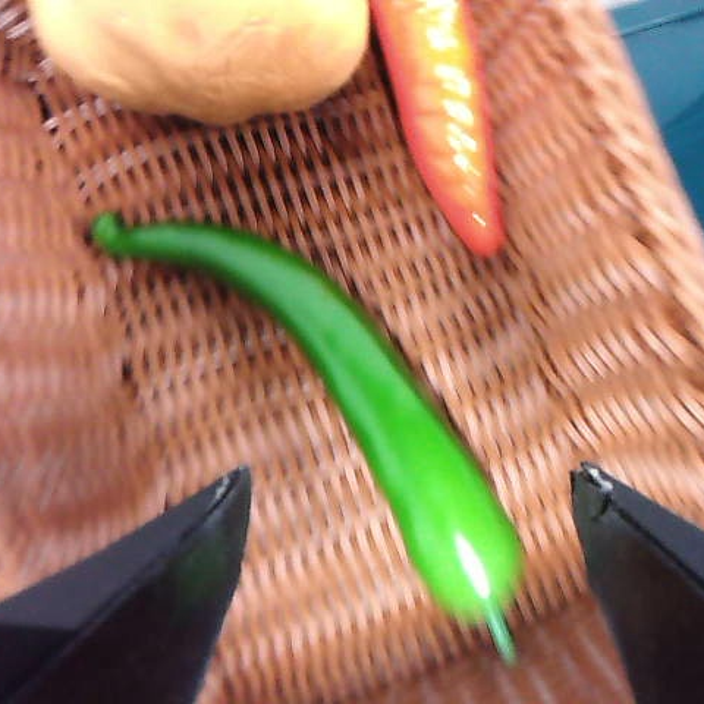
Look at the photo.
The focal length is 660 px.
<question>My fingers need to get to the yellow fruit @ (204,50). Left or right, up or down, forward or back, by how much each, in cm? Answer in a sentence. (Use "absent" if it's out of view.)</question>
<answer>The yellow fruit @ (204,50) is 5.6 cm to the left, 8.5 cm up and 8.1 cm forward.</answer>
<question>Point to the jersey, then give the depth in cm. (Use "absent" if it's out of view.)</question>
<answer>absent</answer>
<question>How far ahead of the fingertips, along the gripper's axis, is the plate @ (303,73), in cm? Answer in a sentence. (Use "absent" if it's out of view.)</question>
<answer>absent</answer>
